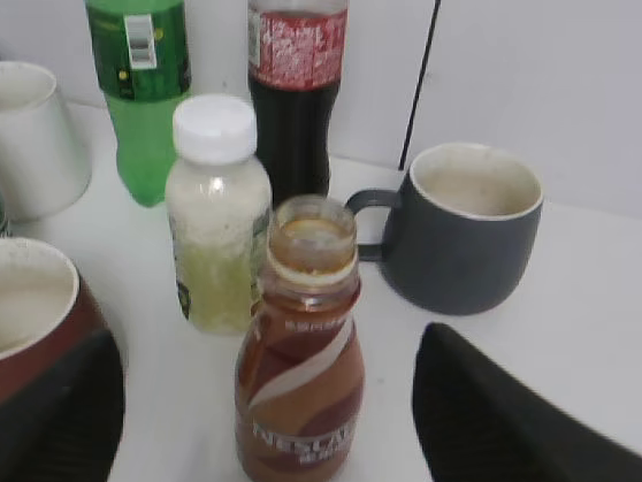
| the cup at (453, 252) measured width | 10.6 centimetres |
| range to the cup at (453, 252) | 31.8 centimetres |
